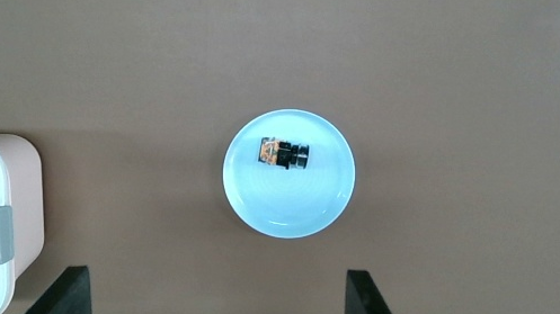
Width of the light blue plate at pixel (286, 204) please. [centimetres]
Probably around 18.4 centimetres.
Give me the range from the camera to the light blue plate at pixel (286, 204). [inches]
Roughly 24.8 inches from the viewpoint.
